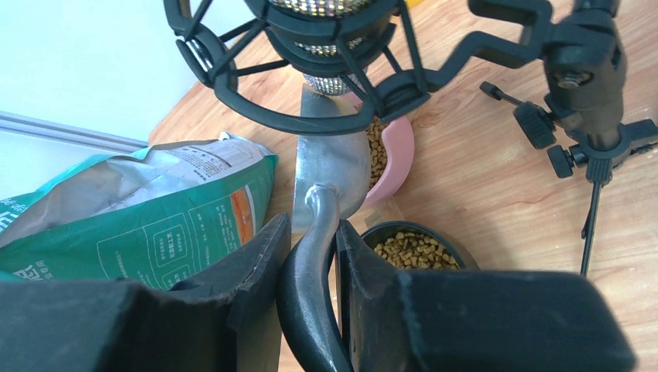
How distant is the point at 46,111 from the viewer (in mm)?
704

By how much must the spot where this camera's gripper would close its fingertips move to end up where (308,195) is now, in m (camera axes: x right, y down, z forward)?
(-0.002, -0.013, 0.005)

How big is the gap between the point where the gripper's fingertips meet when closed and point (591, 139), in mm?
157

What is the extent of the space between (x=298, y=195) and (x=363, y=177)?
0.115 ft

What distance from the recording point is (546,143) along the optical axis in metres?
0.140

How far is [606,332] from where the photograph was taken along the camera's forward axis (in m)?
0.031

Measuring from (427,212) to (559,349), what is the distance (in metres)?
0.307

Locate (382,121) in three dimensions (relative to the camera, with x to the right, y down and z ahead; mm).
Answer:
(18, -20, 105)

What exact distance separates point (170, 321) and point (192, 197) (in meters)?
0.274

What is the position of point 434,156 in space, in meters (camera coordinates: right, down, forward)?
(0.108, -0.027, 0.330)

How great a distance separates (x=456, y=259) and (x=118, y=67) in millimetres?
689

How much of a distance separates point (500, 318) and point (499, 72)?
1.059ft

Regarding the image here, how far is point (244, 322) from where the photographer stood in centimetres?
7.1

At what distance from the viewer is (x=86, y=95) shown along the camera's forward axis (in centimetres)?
68.7

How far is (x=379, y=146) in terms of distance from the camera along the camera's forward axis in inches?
13.17

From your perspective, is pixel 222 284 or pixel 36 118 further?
pixel 36 118

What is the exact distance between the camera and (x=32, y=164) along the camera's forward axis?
69.8 centimetres

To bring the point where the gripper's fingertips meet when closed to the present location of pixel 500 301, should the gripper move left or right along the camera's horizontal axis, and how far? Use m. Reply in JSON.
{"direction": "right", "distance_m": 0.023}

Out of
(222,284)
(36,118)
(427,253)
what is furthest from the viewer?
(36,118)

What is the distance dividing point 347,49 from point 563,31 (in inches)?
2.59

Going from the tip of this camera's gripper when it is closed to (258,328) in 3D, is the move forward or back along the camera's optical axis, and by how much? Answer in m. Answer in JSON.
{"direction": "back", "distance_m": 0.064}

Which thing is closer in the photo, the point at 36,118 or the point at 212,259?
the point at 212,259

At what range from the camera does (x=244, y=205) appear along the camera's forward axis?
0.361 meters

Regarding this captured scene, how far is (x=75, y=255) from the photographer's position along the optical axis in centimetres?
22.3

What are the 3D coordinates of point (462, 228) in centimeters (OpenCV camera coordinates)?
(12.5, 4.0, 30.1)

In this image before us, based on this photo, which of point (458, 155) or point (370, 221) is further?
point (370, 221)

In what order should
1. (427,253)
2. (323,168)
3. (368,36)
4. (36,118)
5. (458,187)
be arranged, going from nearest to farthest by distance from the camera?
(368,36) → (323,168) → (427,253) → (458,187) → (36,118)
